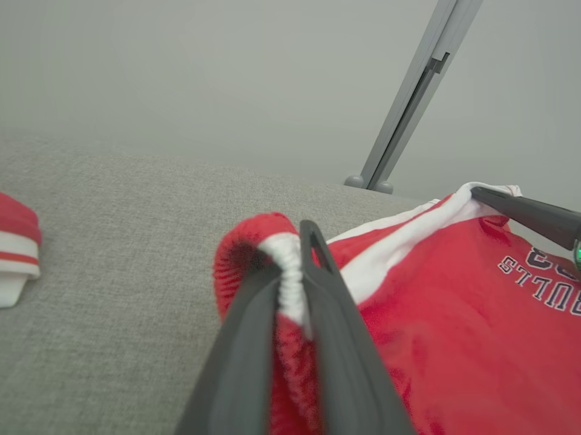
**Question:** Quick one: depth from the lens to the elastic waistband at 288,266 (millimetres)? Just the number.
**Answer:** 75

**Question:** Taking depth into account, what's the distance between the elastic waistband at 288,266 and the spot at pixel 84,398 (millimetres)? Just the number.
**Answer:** 99

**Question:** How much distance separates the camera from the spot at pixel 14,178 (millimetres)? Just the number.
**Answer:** 194

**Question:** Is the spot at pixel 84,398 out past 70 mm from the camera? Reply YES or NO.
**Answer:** YES

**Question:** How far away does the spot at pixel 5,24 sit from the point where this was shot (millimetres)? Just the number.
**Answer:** 424

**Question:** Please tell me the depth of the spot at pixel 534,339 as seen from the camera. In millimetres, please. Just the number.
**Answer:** 158

